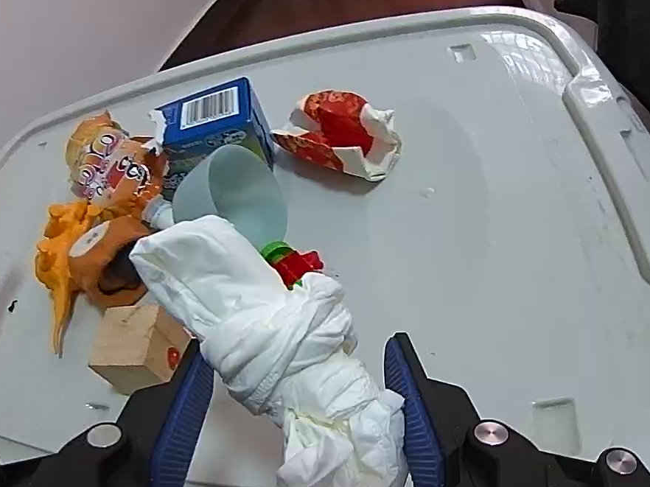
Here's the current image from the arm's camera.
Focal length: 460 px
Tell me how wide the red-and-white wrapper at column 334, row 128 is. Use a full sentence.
The physical width of the red-and-white wrapper at column 334, row 128 comes out to 48 millimetres.
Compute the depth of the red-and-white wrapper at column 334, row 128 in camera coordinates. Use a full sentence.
The red-and-white wrapper at column 334, row 128 lies at roughly 276 millimetres from the camera.
